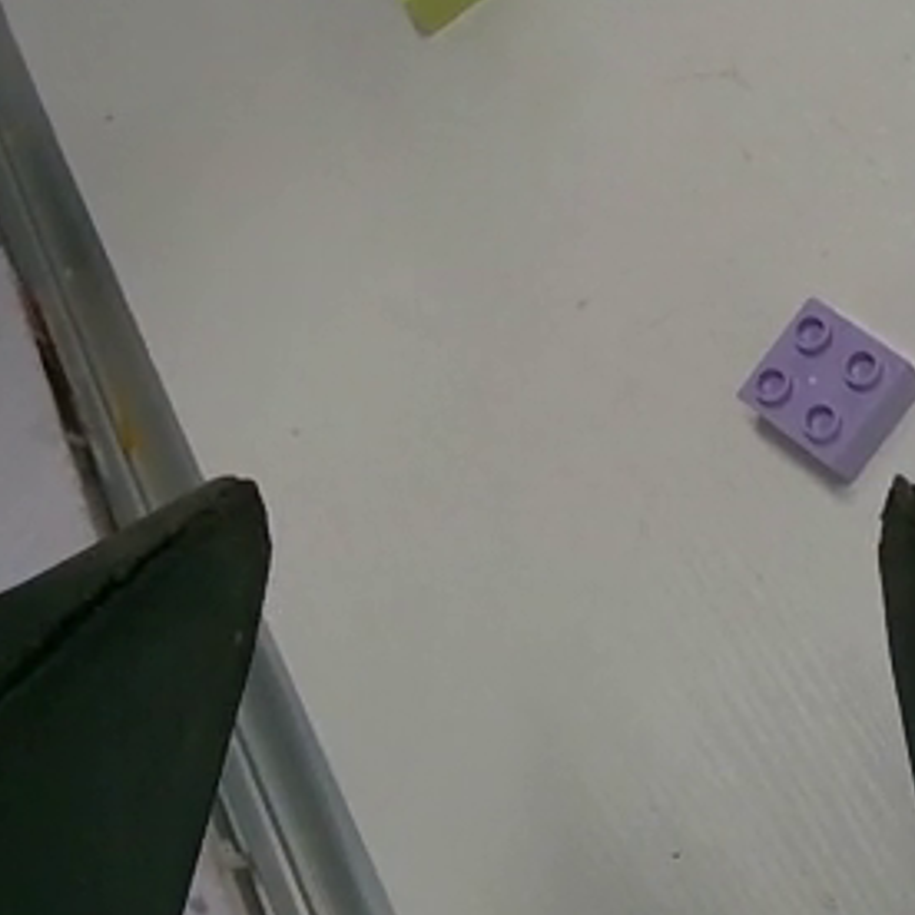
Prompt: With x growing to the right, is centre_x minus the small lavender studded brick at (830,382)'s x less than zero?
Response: yes

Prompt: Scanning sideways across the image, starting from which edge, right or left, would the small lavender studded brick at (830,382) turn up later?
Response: left

